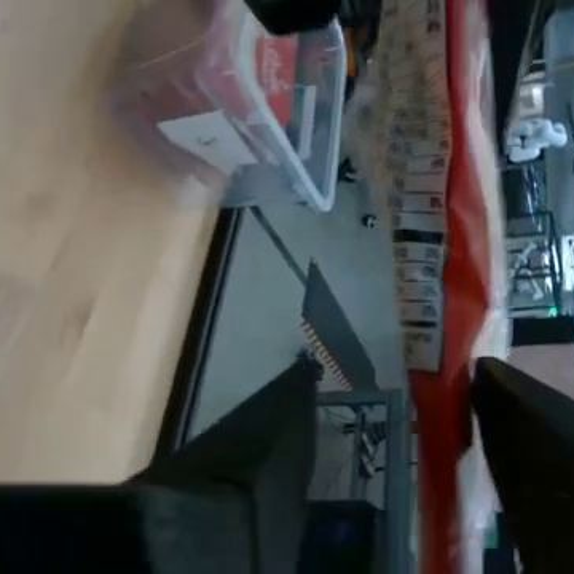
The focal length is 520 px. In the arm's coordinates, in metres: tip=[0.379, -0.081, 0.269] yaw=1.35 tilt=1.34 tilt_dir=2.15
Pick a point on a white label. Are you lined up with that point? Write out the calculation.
White label: pixel (204, 134)
Going straight down, the gripper lands at: (392, 377)
Error right in the image ≈ 0.171 m, after correcting for the viewing angle (in raw pixels, the point is left of the landing spot)
Error up in the image ≈ 0.255 m
Image right, in the arm's axes = (cos(yaw), sin(yaw)) = (cos(1.35), sin(1.35)) = (0.219, 0.976)
Image up, in the arm's axes = (-sin(yaw), cos(yaw)) = (-0.976, 0.219)
Move = error right · image right + error up · image up = 0.171 · (0.219, 0.976) + 0.255 · (-0.976, 0.219) = (-0.211, 0.223) m
Goal = tip + move = (0.379, -0.081) + (-0.211, 0.223) = (0.168, 0.142) m
Length of the move = √((-0.211)² + 0.223²) = 0.307 m
Lined up (within 0.02 m)? 0.307 ≥ 0.02, so no
